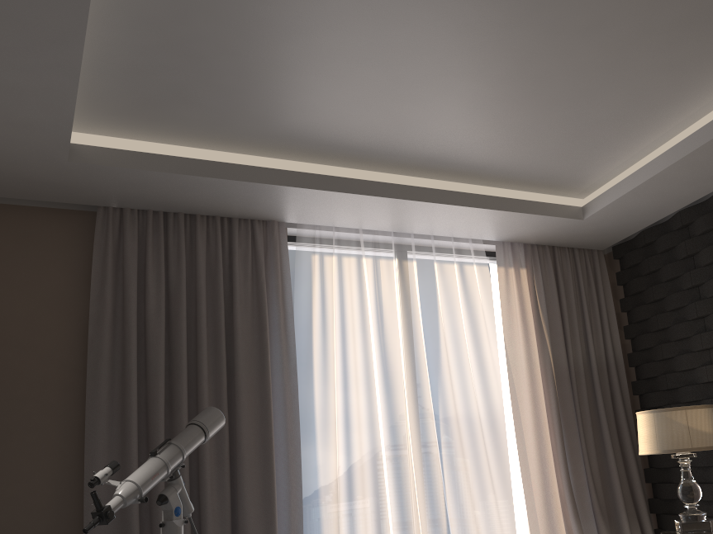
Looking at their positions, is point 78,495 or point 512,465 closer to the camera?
point 78,495

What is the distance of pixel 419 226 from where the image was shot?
4.54m

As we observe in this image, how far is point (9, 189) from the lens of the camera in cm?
373

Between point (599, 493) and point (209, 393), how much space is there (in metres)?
2.60

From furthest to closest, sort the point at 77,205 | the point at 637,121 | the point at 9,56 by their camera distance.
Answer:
the point at 77,205, the point at 637,121, the point at 9,56

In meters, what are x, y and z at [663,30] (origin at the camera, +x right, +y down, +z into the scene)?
(1.23, -0.96, 2.81)

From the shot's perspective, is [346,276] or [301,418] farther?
[346,276]

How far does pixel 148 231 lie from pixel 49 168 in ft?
2.11

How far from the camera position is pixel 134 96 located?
10.7ft

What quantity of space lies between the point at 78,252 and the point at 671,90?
3.07m

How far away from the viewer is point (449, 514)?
14.3 ft

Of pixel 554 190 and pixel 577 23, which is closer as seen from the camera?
pixel 577 23

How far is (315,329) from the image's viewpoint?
4310mm

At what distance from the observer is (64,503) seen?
12.0ft

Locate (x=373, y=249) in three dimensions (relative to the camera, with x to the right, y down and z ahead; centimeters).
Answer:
(11, -11, 461)

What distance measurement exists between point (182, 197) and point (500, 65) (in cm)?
180

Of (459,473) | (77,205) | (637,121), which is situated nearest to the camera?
(637,121)

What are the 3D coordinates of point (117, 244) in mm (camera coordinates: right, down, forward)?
(-1227, -114, 3990)

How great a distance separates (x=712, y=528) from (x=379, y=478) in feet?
5.93

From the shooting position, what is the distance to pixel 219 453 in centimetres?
382

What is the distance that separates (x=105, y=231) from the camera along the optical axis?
3.98 metres

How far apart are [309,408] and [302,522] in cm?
61

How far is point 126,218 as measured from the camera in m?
4.00
